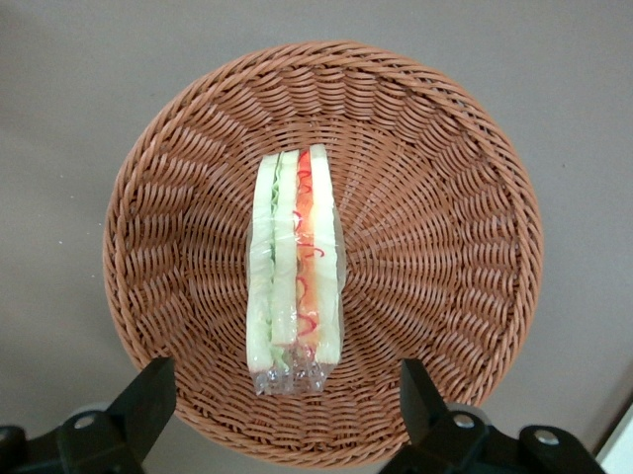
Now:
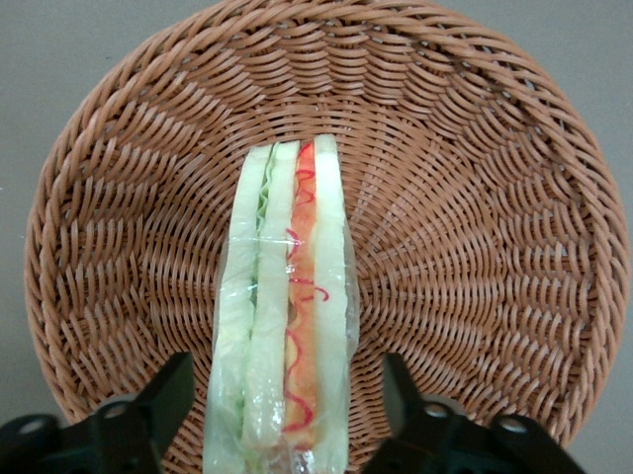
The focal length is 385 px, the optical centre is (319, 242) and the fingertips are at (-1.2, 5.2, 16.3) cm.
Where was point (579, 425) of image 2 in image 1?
[516, 349]
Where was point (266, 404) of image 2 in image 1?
[285, 318]
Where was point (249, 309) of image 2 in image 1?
[270, 264]
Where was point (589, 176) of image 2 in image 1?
[507, 165]
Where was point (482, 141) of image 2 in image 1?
[434, 144]
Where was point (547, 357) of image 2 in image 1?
[493, 304]
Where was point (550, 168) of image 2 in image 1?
[481, 161]
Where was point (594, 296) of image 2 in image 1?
[519, 253]
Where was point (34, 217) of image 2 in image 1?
[110, 212]
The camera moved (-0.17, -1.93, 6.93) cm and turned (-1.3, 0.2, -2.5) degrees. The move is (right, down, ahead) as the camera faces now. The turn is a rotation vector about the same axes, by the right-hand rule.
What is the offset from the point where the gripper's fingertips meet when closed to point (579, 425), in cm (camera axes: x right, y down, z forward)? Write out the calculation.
Same point in image 1: (516, 349)
Lens distortion: small
Corrected for the turn = (516, 349) rotated by (1.3, -0.2, 2.5) degrees = (508, 348)
Shift in y = 348 − 425 = -77 px
Pixels from centre = 348 − 242 = 106 px
Depth = (focal length × move down − pixels from centre × move ahead) / shift = (385 × (-1.93) − 106 × 6.93) / (-77) = (-743.05 − 734.58) / (-77) = -1477.63 / (-77) = 19.2 cm
Right of the camera ≈ 13.1 cm
Down from the camera ≈ 9.2 cm
Offset = (right, down, depth) − fingertips = (13.1, 9.2, 19.2) − (-1.2, 5.2, 16.3) = (14.3, 4.0, 2.9) cm
Between the fingers? no
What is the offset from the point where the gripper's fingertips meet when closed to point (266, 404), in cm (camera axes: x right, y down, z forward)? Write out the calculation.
Same point in image 1: (285, 318)
Lens distortion: small
Corrected for the turn = (285, 318) rotated by (1.3, -0.2, 2.5) degrees = (281, 307)
Shift in y = 307 − 404 = -97 px
Pixels from centre = 307 − 242 = 65 px
Depth = (focal length × move down − pixels from centre × move ahead) / shift = (385 × (-1.93) − 65 × 6.93) / (-97) = (-743.05 − 450.45) / (-97) = -1193.5 / (-97) = 12.3 cm
Right of the camera = (x − centre x) × depth / focal length = (266 − 319) × 12.3 / 385 = -1.7 cm
Down from the camera = (y − centre y) × depth / focal length = (404 − 242) × 12.3 / 385 = 5.2 cm
Offset = (right, down, depth) − fingertips = (-1.7, 5.2, 12.3) − (-1.2, 5.2, 16.3) = (-0.5, 0.0, -4.0) cm
Between the fingers? maybe
